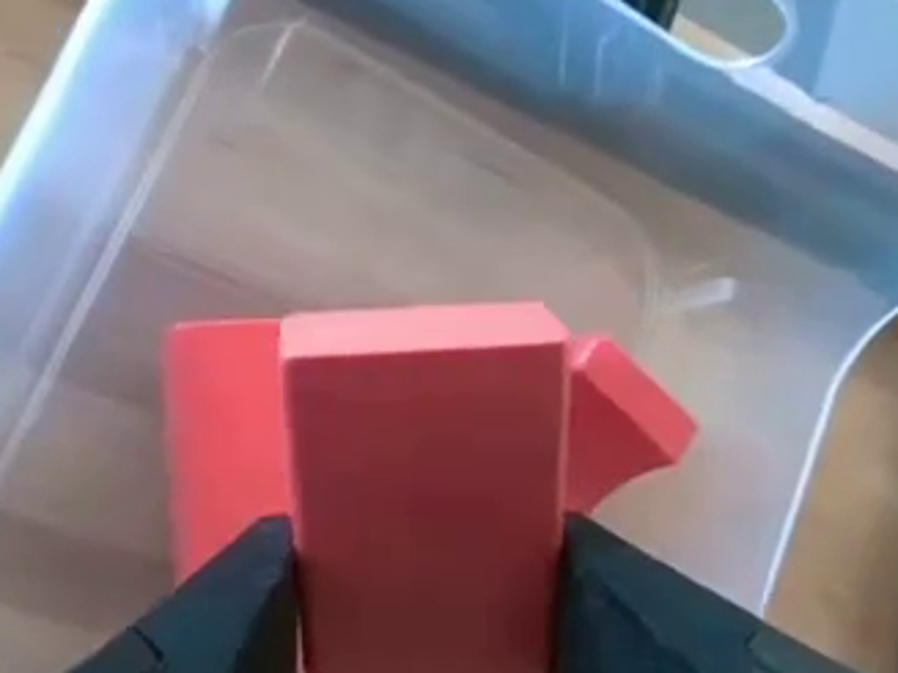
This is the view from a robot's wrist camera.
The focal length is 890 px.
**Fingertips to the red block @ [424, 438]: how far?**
The fingertips are 24 mm from the red block @ [424, 438].

